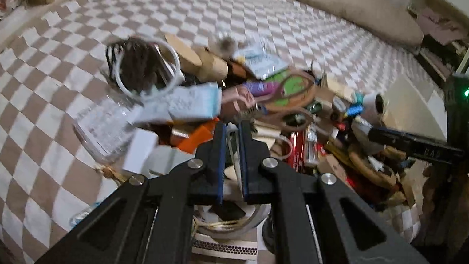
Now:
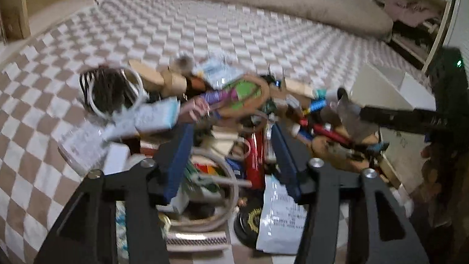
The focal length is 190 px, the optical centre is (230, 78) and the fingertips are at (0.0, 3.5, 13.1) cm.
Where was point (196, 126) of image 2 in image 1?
[239, 119]
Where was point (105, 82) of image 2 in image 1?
[136, 57]
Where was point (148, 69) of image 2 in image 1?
[184, 47]
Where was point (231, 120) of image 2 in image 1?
[275, 116]
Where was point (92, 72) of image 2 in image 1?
[122, 44]
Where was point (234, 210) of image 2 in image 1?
[264, 213]
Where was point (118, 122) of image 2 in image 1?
[148, 105]
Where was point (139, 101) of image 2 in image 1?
[174, 82]
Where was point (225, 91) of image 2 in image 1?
[270, 84]
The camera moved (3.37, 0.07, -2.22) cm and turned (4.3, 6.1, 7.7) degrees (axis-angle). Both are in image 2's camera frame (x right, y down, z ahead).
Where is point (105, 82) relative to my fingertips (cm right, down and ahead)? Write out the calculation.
In image 1: (136, 57)
Lens distortion: too large to triangulate
Estimated depth ≈ 20.4 cm
Right of the camera ≈ -16.0 cm
Down from the camera ≈ 0.5 cm
Offset = (right, down, depth) - fingertips = (-16.0, 0.5, 20.4) - (0.0, 3.5, 13.1) = (-16.0, -3.0, 7.3) cm
Between the fingers? no
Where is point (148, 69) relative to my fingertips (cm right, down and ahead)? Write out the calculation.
In image 1: (184, 47)
Lens distortion: too large to triangulate
Estimated depth ≈ 28.7 cm
Right of the camera ≈ -13.3 cm
Down from the camera ≈ -1.6 cm
Offset = (right, down, depth) - fingertips = (-13.3, -1.6, 28.7) - (0.0, 3.5, 13.1) = (-13.3, -5.1, 15.6) cm
Between the fingers? no
